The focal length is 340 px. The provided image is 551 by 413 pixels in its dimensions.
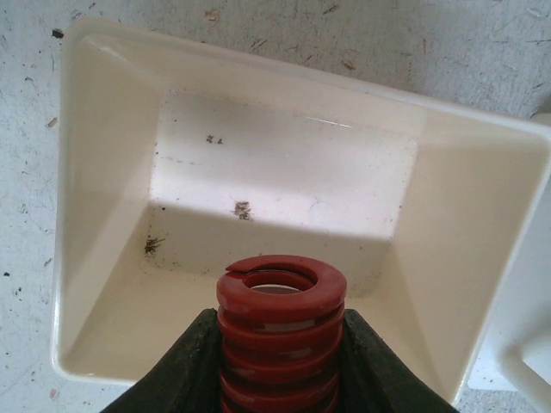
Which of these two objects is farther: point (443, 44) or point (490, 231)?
point (443, 44)

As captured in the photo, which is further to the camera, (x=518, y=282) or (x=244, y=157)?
(x=518, y=282)

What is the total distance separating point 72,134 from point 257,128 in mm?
84

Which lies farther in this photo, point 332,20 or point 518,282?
point 518,282

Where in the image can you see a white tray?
(113,173)

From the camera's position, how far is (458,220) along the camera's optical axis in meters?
0.134

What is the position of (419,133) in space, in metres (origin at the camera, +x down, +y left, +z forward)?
(-0.035, -0.064, 0.153)

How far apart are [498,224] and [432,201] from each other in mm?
38

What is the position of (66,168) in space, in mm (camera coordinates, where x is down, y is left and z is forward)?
(-12, 59, 92)

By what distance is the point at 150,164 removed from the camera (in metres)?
0.158

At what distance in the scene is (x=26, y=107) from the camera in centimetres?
15.0

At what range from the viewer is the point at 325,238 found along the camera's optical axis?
17.6 cm

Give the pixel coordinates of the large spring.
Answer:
(280,323)

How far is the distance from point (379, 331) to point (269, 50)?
0.142 m

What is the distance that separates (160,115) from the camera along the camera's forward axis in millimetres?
154

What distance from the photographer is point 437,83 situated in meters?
0.167

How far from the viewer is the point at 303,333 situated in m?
0.073

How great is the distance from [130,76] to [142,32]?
0.118 feet

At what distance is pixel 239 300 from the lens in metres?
0.075
